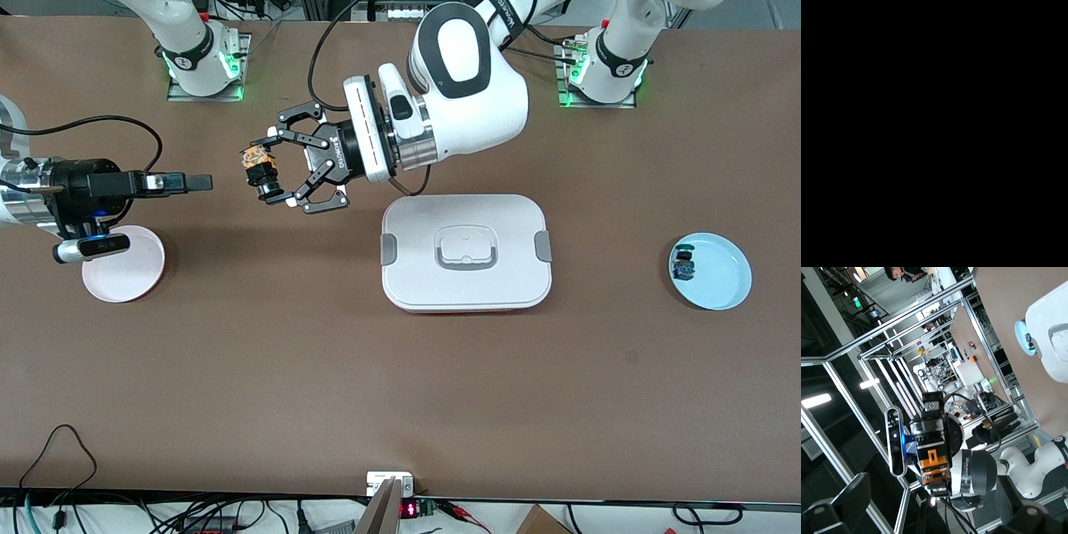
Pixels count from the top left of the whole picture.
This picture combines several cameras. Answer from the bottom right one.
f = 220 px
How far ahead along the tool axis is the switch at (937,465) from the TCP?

52 millimeters

